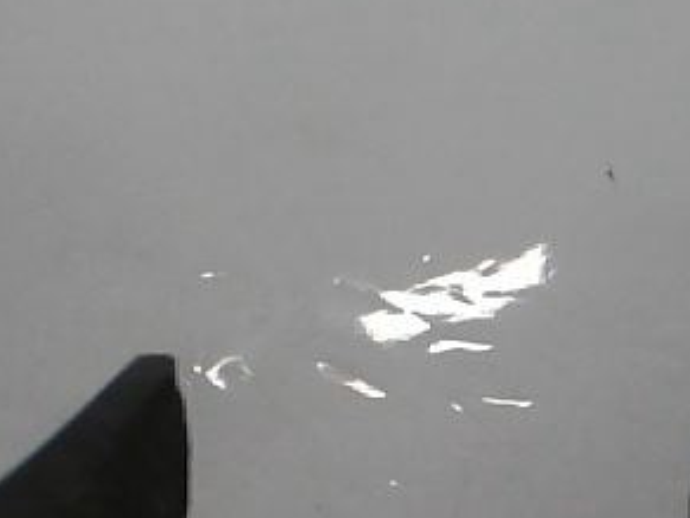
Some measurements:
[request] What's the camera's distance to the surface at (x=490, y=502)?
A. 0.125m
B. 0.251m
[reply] B
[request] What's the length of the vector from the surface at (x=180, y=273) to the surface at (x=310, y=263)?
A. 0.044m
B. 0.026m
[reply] B
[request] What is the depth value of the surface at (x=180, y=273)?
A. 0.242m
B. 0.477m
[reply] A
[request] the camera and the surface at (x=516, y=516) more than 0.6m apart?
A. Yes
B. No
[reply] B
